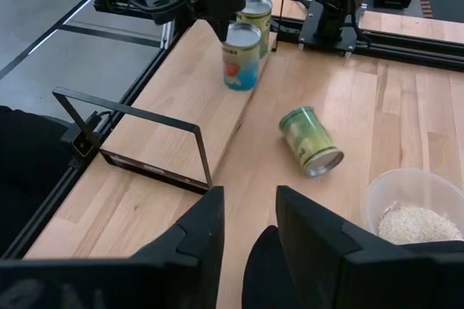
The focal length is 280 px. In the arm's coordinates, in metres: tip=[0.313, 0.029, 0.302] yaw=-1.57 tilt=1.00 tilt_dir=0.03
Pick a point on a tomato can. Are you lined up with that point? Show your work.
Tomato can: pixel (241, 44)
Spot straight below the gripper: (245, 300)
Offset right in the image ≈ 0.008 m
Offset up in the image ≈ 0.362 m
Image right, in the arm's axes = (cos(yaw), sin(yaw)) = (cos(-1.57), sin(-1.57)) = (0.001, -1.000)
Image up, in the arm's axes = (-sin(yaw), cos(yaw)) = (1.000, 0.001)
Move = offset right · image right + offset up · image up = 0.008 · (0.001, -1.000) + 0.362 · (1.000, 0.001) = (0.362, -0.008) m
Goal = tip + move = (0.313, 0.029) + (0.362, -0.008) = (0.675, 0.021) m
Distance to move = √(0.362² + (-0.008)²) = 0.362 m
Lined up (within 0.02 m)? 0.362 ≥ 0.02, so no
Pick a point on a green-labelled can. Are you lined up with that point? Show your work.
Green-labelled can: pixel (318, 154)
Spot straight below the gripper: (245, 300)
Offset right in the image ≈ 0.117 m
Offset up in the image ≈ 0.196 m
Image right, in the arm's axes = (cos(yaw), sin(yaw)) = (cos(-1.57), sin(-1.57)) = (0.001, -1.000)
Image up, in the arm's axes = (-sin(yaw), cos(yaw)) = (1.000, 0.001)
Move = offset right · image right + offset up · image up = 0.117 · (0.001, -1.000) + 0.196 · (1.000, 0.001) = (0.196, -0.117) m
Goal = tip + move = (0.313, 0.029) + (0.196, -0.117) = (0.509, -0.088) m
Distance to move = √(0.196² + (-0.117)²) = 0.228 m
Lined up (within 0.02 m)? 0.228 ≥ 0.02, so no
